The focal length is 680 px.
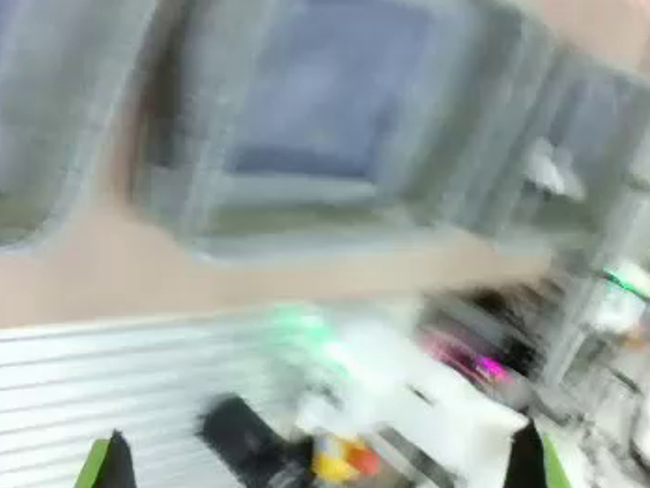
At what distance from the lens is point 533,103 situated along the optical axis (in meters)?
0.620

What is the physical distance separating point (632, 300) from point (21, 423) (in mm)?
1695

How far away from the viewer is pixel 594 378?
7.332 feet

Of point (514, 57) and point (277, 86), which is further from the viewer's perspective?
point (514, 57)

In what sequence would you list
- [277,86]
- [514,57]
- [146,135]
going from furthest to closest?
[514,57] → [277,86] → [146,135]

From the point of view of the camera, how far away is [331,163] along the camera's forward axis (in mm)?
563

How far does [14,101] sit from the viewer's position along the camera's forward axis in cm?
34.9

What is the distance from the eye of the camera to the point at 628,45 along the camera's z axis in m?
0.842

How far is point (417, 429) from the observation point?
2.852 feet

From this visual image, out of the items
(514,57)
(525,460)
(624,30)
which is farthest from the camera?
(624,30)

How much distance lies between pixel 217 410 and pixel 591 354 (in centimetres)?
155.8

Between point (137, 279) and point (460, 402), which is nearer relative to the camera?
point (137, 279)

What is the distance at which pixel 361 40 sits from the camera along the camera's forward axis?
51.2 centimetres

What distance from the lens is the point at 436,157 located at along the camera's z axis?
23.60 inches

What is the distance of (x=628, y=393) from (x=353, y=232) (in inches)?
87.28

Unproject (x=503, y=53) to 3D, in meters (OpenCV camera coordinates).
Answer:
(0.152, -0.162, 0.547)

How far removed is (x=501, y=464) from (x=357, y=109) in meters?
0.463

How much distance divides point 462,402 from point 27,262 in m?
0.612

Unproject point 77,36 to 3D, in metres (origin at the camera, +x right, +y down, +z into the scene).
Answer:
(-0.133, -0.114, 0.340)

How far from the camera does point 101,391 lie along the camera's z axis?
72.3 cm

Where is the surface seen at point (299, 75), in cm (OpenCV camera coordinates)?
(-1.8, -12.4, 49.1)

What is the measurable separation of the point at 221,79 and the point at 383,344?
64.2 cm

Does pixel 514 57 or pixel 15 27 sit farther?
pixel 514 57
